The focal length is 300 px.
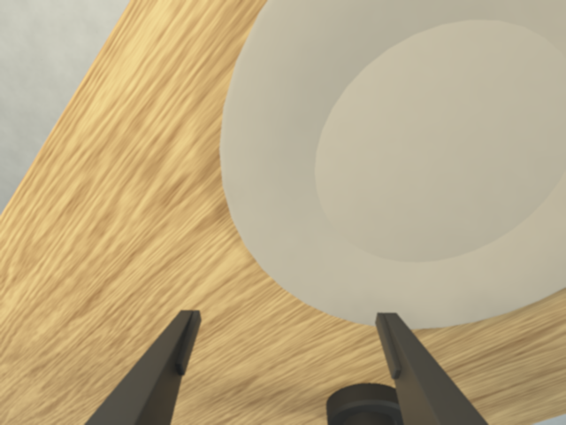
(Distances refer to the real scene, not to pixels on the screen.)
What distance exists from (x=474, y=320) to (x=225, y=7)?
271 mm

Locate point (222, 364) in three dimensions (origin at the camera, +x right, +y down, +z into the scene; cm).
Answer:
(-6.2, 15.6, 30.9)

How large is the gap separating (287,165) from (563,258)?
20.0cm

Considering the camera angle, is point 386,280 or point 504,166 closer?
point 504,166

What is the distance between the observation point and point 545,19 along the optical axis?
145 millimetres

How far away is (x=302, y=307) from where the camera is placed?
0.26 meters

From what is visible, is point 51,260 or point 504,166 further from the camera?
point 51,260

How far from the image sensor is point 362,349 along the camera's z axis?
0.944 ft

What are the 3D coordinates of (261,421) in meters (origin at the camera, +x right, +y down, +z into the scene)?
(-0.026, 0.255, 0.367)

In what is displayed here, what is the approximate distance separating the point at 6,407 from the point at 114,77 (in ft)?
1.48

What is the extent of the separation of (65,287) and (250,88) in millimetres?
239

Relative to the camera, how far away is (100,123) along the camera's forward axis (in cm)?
18.5

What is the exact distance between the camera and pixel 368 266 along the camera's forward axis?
22.6cm

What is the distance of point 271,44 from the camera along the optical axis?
145mm

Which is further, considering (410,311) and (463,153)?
(410,311)

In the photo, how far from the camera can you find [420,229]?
21.1 cm

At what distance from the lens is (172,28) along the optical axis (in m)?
0.16
